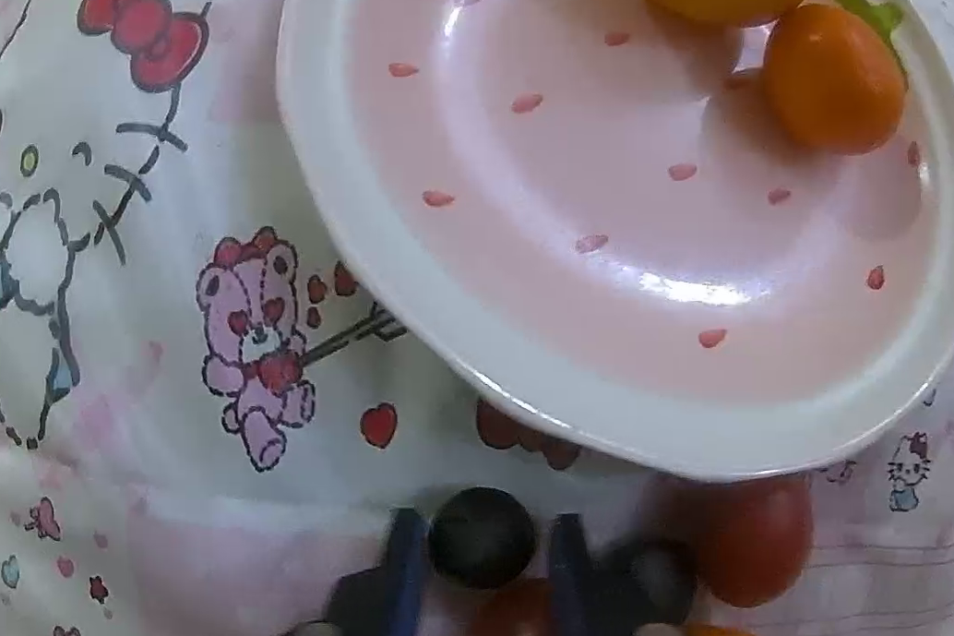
**0.05 meters wide hole, the small dark round fruit at pixel [482, 537] pass or not
[A] No
[B] Yes**
B

**What's the distance from my viewpoint to the cartoon-print pink cloth?
[A] 0.111 meters
[B] 0.243 meters
[C] 0.532 meters**
A

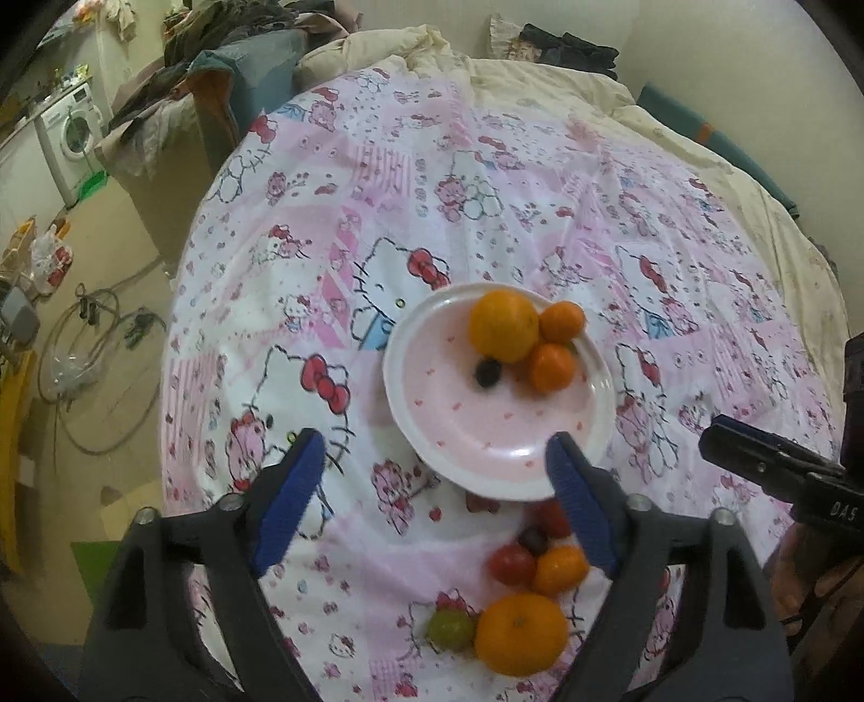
**0.1 meters wide hole, the large orange at pixel [502, 323] pass or not
[A] Yes
[B] No**
A

**What's the distance from my viewpoint to the green tomato?
[A] 0.223 meters
[B] 0.105 meters
[C] 0.153 meters
[D] 0.325 meters**
C

